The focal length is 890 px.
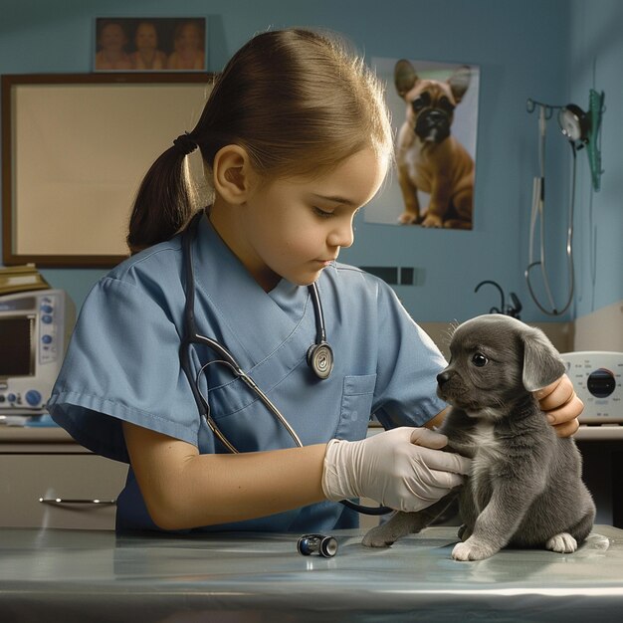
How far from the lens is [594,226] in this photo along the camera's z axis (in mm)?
2539

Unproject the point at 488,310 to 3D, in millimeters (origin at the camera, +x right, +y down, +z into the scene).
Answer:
(556, -5, 2807)

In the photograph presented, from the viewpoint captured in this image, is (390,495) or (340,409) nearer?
(390,495)

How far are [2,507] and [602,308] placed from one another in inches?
64.1

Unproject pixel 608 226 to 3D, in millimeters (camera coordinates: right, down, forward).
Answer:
(803, -230, 2408)

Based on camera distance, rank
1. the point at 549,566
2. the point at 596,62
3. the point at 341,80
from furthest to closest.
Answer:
the point at 596,62
the point at 341,80
the point at 549,566

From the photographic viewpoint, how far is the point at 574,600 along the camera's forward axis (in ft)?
2.00

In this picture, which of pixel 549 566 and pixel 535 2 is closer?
pixel 549 566

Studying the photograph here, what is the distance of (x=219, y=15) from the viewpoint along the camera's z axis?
292cm

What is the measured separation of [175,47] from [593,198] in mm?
1396

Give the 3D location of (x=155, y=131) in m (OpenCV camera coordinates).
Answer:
(-0.51, -0.58, 2.89)

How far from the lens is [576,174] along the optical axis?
2723 millimetres

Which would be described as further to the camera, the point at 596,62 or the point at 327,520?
the point at 596,62

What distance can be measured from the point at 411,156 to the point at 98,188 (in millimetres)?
1017

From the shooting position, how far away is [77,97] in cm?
290

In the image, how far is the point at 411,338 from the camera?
4.02 ft

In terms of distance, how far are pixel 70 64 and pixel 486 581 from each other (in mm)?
2655

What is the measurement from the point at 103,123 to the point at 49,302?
29.3 inches

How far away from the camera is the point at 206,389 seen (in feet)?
3.38

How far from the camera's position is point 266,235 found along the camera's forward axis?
1034mm

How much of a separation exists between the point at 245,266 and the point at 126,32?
203 centimetres

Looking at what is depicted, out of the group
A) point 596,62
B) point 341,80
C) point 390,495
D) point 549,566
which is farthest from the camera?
point 596,62

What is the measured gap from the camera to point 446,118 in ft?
9.25
